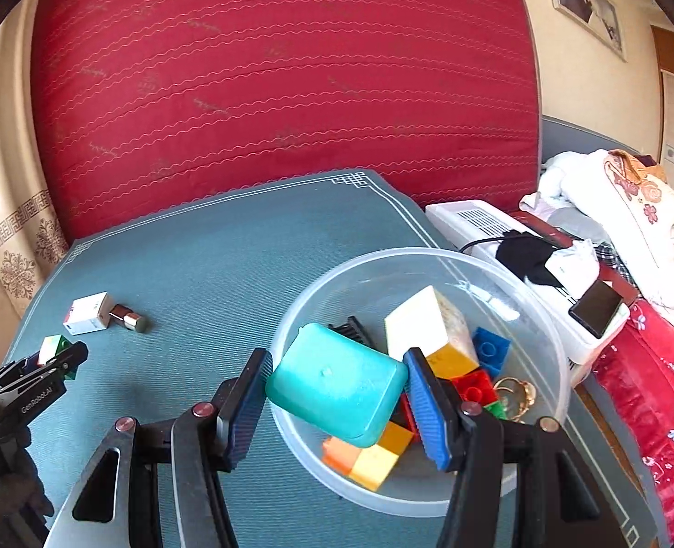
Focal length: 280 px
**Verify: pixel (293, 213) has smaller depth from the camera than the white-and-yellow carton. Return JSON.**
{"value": false}

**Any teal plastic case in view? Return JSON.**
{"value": true}

